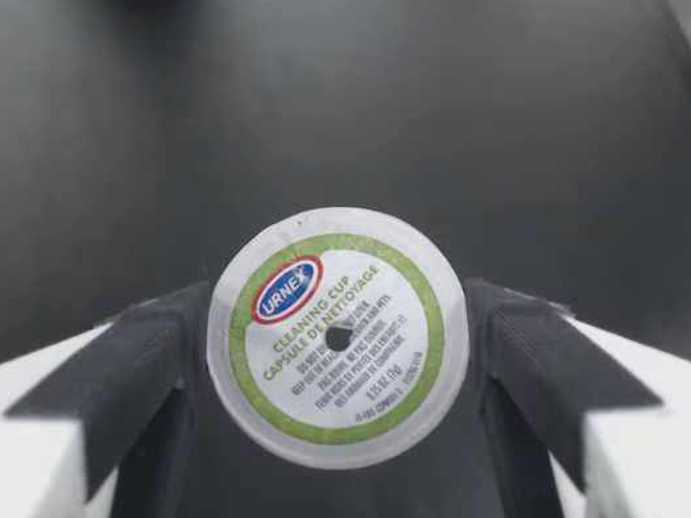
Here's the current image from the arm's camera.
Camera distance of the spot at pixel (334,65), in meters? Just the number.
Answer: 0.44
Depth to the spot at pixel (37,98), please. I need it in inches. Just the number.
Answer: 17
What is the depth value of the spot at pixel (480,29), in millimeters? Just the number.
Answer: 466
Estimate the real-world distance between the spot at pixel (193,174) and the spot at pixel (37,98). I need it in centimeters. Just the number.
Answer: 9
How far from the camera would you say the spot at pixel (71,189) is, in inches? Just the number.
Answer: 15
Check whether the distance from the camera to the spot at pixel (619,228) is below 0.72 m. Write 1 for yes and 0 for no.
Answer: 1
